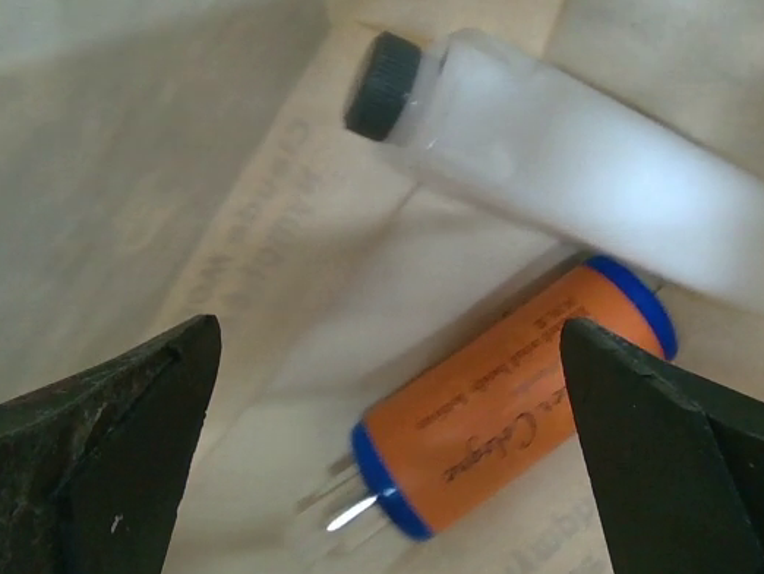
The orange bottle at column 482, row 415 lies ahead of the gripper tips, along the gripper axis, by 1.0 centimeters.
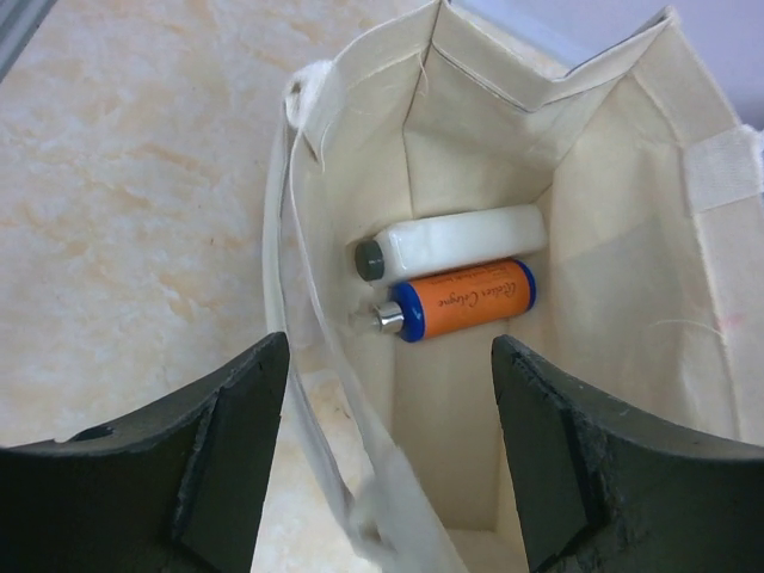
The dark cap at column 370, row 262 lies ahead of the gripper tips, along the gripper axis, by 19.1 centimeters.
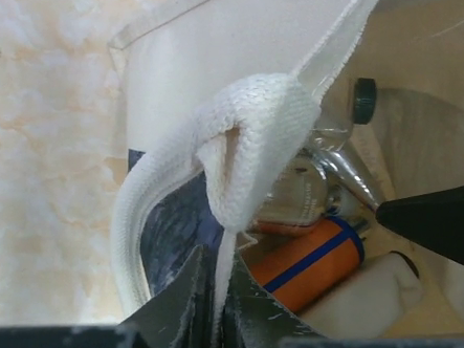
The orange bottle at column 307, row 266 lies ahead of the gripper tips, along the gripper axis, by 10.2 centimeters.
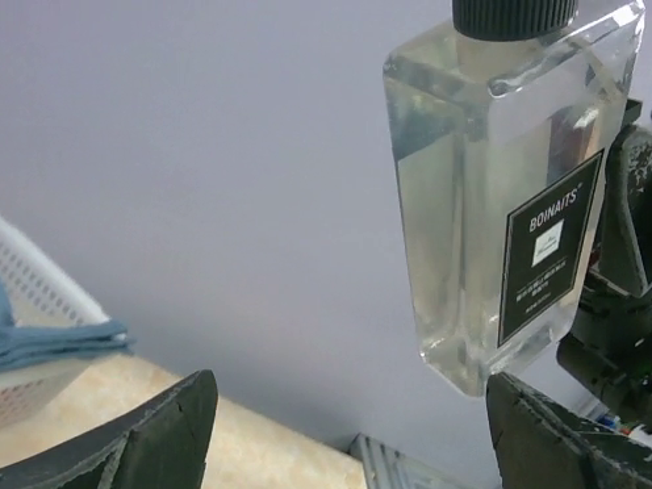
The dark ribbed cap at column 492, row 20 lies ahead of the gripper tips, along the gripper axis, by 8.2 centimeters.
